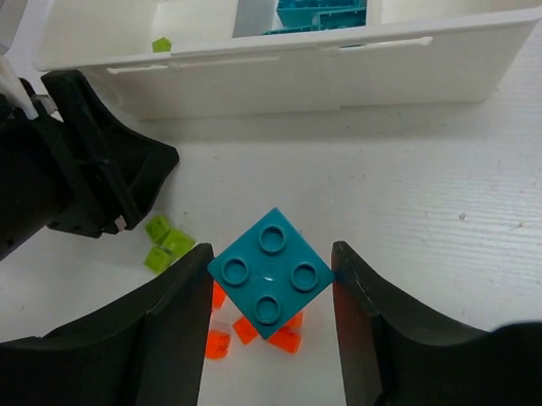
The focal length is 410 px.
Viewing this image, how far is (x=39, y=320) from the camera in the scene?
0.330 metres

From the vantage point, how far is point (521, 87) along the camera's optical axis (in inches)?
10.03

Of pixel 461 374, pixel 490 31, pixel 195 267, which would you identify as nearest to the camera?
pixel 461 374

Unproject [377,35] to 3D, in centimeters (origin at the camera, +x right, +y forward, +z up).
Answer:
(5.2, 19.5, 8.2)

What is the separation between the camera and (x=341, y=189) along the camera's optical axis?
27.7 cm

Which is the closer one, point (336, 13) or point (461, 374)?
point (461, 374)

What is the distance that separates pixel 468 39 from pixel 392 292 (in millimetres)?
159

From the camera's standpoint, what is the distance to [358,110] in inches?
11.34

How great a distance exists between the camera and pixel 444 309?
236 millimetres

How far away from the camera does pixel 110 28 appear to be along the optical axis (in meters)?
0.334

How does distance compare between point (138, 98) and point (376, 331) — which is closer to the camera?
point (376, 331)

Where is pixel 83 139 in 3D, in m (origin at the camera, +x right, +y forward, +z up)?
(-0.102, 0.224, 0.035)

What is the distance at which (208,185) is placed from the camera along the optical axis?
31.3cm

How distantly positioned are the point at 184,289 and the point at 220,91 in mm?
203

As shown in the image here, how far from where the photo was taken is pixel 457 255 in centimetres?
24.1

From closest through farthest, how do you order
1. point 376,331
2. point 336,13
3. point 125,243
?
1. point 376,331
2. point 336,13
3. point 125,243

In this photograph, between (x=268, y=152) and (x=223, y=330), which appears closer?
(x=223, y=330)

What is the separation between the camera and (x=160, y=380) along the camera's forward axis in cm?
8.4

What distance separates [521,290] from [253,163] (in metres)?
0.193

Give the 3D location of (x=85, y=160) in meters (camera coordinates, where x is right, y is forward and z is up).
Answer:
(-0.103, 0.230, 0.024)

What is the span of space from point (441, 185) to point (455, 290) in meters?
0.066

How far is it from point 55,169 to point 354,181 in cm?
18.0

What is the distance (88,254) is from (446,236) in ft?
0.884
